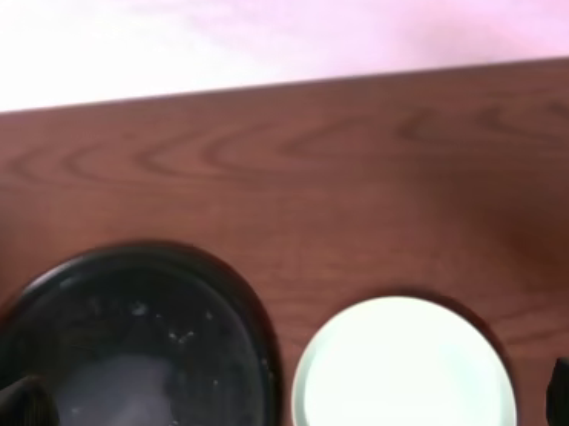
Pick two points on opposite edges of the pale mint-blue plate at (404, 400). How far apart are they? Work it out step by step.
Real span ≈ 18.9 cm
Opposite edges: (292, 399), (514, 399)
Span in pixels = 514 - 292 = 222 px
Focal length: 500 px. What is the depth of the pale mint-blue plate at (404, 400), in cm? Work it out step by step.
Distance = focal length * real span / span in pixels = 500 * 18.9 / 222 = 42.6 cm
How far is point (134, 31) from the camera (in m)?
0.587
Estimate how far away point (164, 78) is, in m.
0.656
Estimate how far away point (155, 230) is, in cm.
59.3
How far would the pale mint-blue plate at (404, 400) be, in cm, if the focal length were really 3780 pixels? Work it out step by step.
Distance = focal length * real span / span in pixels = 3780 * 18.9 / 222 = 321.8 cm
